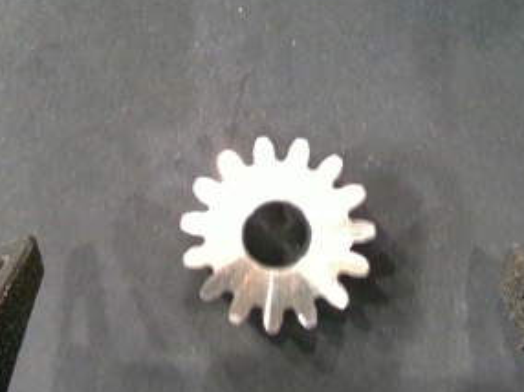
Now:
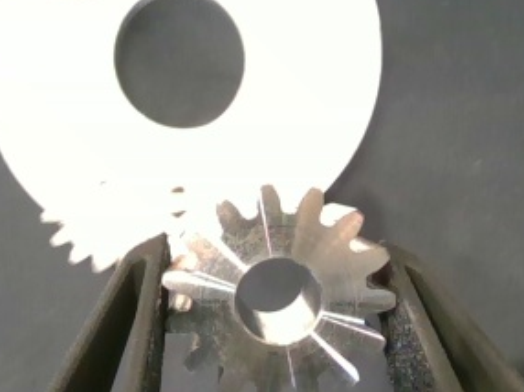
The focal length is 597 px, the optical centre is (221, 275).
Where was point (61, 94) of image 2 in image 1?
out of view
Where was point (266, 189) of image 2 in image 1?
moved
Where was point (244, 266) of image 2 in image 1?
moved
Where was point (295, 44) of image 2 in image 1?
out of view
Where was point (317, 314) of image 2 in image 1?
moved
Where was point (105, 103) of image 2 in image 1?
out of view
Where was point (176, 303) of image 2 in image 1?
moved
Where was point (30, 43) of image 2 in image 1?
out of view
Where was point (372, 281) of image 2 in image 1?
on the gripper
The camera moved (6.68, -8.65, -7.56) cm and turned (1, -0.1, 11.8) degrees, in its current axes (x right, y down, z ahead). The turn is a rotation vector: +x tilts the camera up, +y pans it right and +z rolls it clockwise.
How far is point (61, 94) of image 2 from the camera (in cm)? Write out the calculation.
Same point in image 1: out of view, so can't triangulate
Depth by eye ~ 21.4 cm
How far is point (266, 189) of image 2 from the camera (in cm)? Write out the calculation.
Same point in image 1: it moved, so can't triangulate
Depth by eye ~ 10.3 cm
